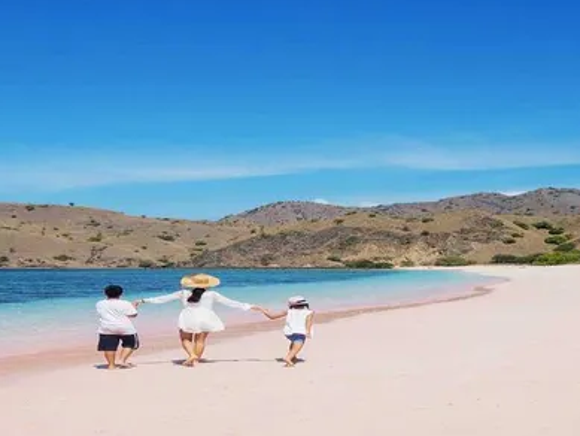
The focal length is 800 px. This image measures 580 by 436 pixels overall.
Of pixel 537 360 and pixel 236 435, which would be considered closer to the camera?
pixel 236 435

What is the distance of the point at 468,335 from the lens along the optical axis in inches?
644

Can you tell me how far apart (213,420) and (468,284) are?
125 ft

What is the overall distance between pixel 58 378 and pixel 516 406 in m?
6.34

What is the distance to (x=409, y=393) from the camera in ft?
30.9

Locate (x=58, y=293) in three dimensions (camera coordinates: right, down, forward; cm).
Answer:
(-1159, 378, 3942)

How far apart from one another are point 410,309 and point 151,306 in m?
10.5

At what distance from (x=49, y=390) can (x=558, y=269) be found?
51.5 metres

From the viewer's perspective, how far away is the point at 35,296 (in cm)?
3666

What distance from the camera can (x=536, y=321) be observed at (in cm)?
1911

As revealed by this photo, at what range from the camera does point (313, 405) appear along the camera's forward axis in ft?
29.1

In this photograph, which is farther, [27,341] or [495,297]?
[495,297]

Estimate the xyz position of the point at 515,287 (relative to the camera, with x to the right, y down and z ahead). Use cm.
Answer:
(1020, 318, 3774)

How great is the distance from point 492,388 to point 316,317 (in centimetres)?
1379

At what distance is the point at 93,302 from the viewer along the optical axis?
3262 cm

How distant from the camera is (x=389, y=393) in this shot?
9.47 meters

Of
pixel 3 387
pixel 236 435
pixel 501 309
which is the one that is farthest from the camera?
pixel 501 309

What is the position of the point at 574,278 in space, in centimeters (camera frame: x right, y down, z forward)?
(1493, 321, 4397)

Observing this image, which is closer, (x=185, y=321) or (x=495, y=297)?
(x=185, y=321)

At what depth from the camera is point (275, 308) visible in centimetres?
2822

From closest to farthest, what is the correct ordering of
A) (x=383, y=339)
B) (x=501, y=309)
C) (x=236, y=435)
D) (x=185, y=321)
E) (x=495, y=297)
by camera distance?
(x=236, y=435) < (x=185, y=321) < (x=383, y=339) < (x=501, y=309) < (x=495, y=297)

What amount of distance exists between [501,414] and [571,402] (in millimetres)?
1006

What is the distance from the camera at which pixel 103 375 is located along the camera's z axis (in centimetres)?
1162
